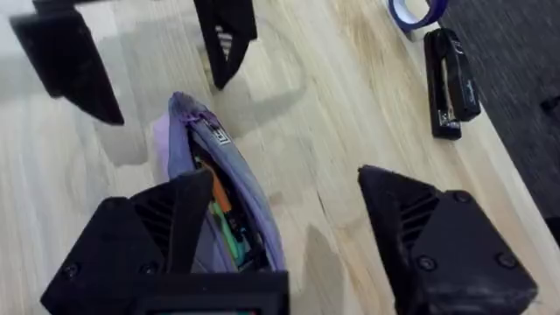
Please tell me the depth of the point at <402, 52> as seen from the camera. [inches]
20.1in
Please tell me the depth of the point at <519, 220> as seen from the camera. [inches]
17.9in
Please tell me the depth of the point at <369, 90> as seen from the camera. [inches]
18.6in
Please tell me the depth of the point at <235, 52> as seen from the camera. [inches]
11.8in
